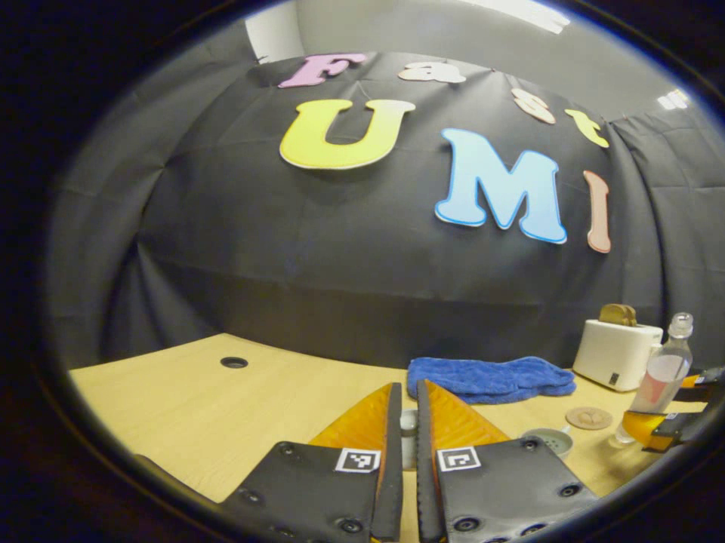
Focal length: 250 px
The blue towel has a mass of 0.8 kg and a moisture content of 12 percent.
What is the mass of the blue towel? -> 0.8 kg
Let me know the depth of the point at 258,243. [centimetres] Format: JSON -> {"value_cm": 54.1}
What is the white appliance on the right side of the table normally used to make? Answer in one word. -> Toast
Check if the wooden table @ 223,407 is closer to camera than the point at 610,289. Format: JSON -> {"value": true}
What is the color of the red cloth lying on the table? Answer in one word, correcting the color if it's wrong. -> Blue
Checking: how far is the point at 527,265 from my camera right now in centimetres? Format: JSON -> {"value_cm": 48.7}
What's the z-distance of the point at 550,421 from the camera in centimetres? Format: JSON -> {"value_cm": 22.1}
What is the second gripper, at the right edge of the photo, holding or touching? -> A clear bottle
